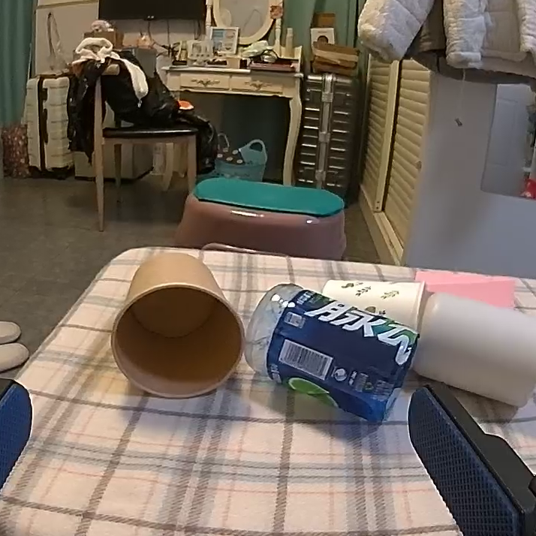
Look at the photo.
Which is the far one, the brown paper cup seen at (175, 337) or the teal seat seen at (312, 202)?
the teal seat
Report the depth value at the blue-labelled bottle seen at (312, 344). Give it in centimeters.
29.1 cm
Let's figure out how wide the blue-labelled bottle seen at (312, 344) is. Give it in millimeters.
66 mm
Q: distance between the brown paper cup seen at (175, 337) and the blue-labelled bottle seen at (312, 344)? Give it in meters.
0.131 m
